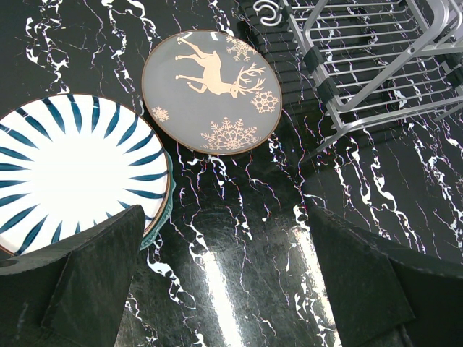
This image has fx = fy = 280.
Prompt: Relative to my fingertips, how far to the side is the deer motif?
Response: Estimate: 3.3 cm left.

Prompt: How far does the hand need to go straight ahead to be even with the deer motif?
Response: It's 31.5 cm.

Prompt: Need to know: does aligning with the striped plate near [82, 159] require a leftward move of the jaws?
Response: yep

Prompt: How far ahead of your fingertips is the striped plate, counting only the way the gripper faces?
Response: About 14.7 cm.

